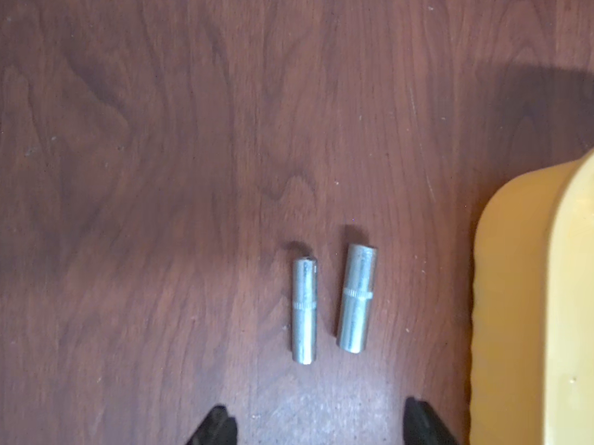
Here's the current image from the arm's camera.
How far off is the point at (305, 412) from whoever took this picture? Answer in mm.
Around 187 mm.
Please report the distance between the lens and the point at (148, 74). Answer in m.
Estimated at 0.168 m.
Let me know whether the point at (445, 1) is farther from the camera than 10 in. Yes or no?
No
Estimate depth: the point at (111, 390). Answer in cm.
It's about 17.3 cm away.
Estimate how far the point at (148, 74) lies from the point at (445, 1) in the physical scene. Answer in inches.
roughly 6.2 in
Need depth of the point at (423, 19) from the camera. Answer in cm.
The point at (423, 19) sits about 18.7 cm away.
